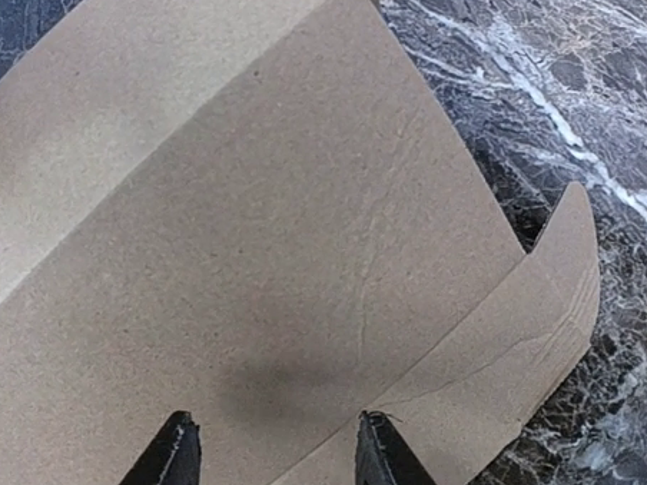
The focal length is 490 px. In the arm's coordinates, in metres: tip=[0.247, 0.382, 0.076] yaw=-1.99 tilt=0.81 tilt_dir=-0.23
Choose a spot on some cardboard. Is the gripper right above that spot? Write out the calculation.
Cardboard: at (219, 212)
Where the gripper would land: (295, 421)
Error right in the picture ≈ -0.007 m
Error up in the picture ≈ 0.044 m
Picture right, in the arm's axes = (cos(yaw), sin(yaw)) = (cos(-1.99), sin(-1.99)) = (-0.407, -0.913)
Picture up, in the arm's axes = (-sin(yaw), cos(yaw)) = (0.913, -0.407)
Move = error right * picture right + error up * picture up = -0.007 * (-0.407, -0.913) + 0.044 * (0.913, -0.407) = (0.043, -0.012) m
Goal = tip + move = (0.247, 0.382) + (0.043, -0.012) = (0.290, 0.370) m
Distance to move = sqrt(0.043^2 + (-0.012)^2) = 0.045 m
Lined up (within 0.02 m)? 0.045 >= 0.02, so no
